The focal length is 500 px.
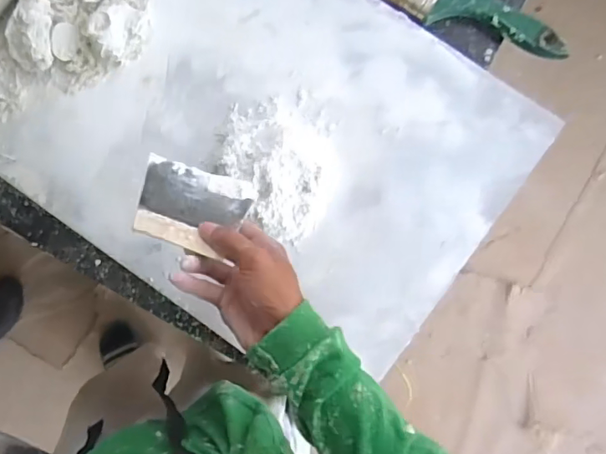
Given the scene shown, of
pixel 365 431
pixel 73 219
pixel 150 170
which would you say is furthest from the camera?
pixel 73 219

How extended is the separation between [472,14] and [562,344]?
1.117 metres

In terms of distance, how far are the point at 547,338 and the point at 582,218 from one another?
32.3cm

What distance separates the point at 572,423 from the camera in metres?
1.480

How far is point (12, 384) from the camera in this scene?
47.96 inches

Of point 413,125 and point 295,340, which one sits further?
point 413,125

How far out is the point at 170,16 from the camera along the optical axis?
55.5 centimetres

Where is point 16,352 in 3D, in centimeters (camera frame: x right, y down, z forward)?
(-78.1, 34.5, 122.3)

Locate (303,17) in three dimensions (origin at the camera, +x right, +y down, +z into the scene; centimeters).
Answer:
(-0.6, -23.5, 57.9)

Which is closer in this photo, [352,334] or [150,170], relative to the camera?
[150,170]

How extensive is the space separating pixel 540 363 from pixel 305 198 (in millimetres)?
1159

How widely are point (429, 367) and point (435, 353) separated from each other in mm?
44

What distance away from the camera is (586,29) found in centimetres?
158.8

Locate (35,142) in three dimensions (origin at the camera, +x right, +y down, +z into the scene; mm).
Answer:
(-308, -98, 523)

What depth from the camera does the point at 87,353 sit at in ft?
4.100

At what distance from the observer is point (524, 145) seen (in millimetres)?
613

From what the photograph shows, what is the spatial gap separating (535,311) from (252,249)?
1.222 m

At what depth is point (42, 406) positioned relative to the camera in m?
1.221

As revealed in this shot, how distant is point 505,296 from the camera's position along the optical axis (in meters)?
1.439

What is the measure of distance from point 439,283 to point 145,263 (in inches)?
12.70

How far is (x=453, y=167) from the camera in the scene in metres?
0.602

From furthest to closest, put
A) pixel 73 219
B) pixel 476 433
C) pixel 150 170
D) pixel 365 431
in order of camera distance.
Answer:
pixel 476 433 > pixel 73 219 > pixel 150 170 > pixel 365 431

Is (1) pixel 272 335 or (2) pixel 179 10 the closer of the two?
(1) pixel 272 335
